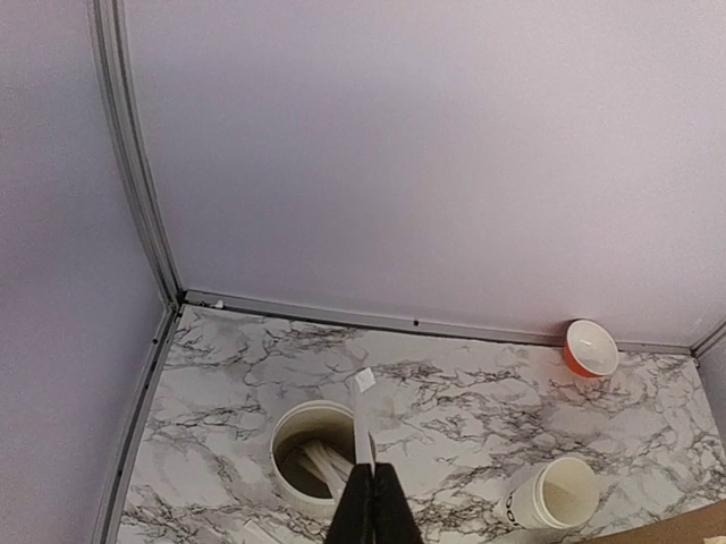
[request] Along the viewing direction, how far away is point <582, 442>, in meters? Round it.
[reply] 0.53 m
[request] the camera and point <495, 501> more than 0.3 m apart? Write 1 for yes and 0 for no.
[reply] 1
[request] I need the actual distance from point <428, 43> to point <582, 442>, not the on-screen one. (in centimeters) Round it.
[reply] 62 cm
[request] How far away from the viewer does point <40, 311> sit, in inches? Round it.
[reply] 12 in
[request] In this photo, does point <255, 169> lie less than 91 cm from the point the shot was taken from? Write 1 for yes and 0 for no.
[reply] 1
